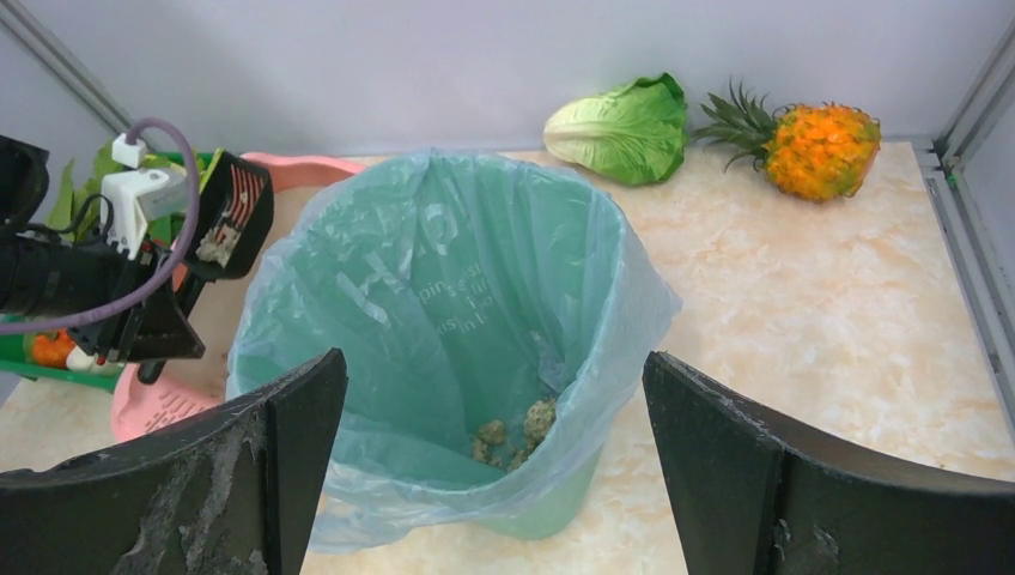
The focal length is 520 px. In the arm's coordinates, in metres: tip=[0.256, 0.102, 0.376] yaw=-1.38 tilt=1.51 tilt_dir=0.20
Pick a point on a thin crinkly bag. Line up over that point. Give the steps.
Thin crinkly bag: pixel (460, 268)
Going straight down, the gripper lands at: (545, 476)
Offset right in the picture ≈ -0.069 m
Offset up in the picture ≈ 0.188 m
Picture right, in the arm's axes = (cos(yaw), sin(yaw)) = (cos(-1.38), sin(-1.38)) = (0.190, -0.982)
Picture up, in the arm's axes = (-sin(yaw), cos(yaw)) = (0.982, 0.190)
Move = offset right × picture right + offset up × picture up = -0.069 × (0.190, -0.982) + 0.188 × (0.982, 0.190) = (0.172, 0.103) m
Target = tip + move = (0.256, 0.102) + (0.172, 0.103) = (0.428, 0.205) m
Length of the move = √(0.172² + 0.103²) = 0.200 m
Lined up to begin with (within 0.02 m)? 0.200 ≥ 0.02, so no
